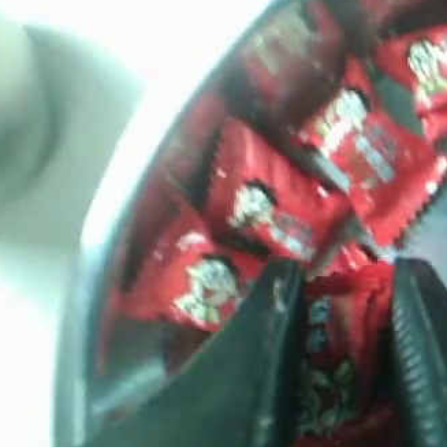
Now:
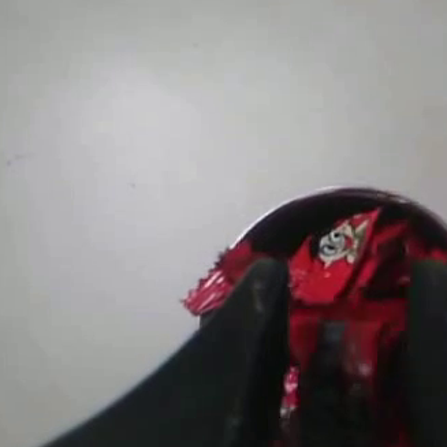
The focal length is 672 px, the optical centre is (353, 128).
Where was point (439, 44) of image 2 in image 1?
out of view
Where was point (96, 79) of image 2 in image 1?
out of view
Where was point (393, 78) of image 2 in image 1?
out of view
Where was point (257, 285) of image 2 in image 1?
on the gripper
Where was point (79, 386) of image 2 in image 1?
out of view
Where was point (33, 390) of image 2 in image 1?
out of view
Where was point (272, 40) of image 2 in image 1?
out of view
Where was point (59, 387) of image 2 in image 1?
out of view
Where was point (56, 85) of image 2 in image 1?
out of view
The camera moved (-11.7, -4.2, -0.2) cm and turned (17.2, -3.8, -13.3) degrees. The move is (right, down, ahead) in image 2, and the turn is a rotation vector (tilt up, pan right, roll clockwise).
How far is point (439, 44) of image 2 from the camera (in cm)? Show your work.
Match in image 1: out of view, so can't triangulate
Depth ≈ 26.5 cm
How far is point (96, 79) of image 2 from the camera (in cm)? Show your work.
Match in image 1: out of view, so can't triangulate
Depth ≈ 29.8 cm
